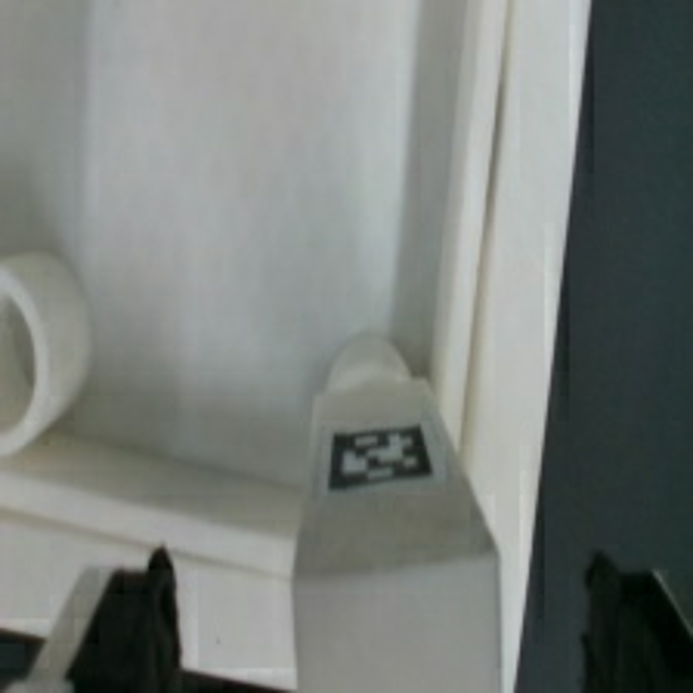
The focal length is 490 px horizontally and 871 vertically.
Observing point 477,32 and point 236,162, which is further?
point 236,162

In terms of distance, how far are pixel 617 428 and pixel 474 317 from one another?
6.9 centimetres

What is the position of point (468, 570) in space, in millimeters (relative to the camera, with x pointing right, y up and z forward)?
(17, -18, 69)

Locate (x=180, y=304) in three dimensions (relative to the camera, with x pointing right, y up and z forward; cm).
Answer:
(-5.7, 0.7, 16.4)

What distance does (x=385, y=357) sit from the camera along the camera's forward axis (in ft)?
0.48

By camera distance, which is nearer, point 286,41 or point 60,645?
point 60,645

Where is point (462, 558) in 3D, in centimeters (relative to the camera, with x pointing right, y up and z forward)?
(1.6, -1.7, 6.9)

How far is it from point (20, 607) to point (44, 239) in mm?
66

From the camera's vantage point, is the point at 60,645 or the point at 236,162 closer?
the point at 60,645

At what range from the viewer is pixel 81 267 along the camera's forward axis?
0.535 ft

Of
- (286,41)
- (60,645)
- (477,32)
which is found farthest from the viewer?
(286,41)

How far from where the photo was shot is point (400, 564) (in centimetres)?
7.0

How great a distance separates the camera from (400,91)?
15.9cm

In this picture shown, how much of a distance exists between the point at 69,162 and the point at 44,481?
2.33 inches

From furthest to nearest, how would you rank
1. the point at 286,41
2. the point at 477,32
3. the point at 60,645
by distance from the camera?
the point at 286,41
the point at 477,32
the point at 60,645

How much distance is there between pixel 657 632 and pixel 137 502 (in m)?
0.13

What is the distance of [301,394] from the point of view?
165 millimetres

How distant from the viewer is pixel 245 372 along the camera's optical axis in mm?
165

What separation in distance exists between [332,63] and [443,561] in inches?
4.49

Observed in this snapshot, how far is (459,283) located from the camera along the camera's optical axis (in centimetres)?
13.9

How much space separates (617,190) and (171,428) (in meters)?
0.16

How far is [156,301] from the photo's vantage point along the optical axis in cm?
16.4

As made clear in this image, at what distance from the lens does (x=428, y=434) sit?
0.10 m
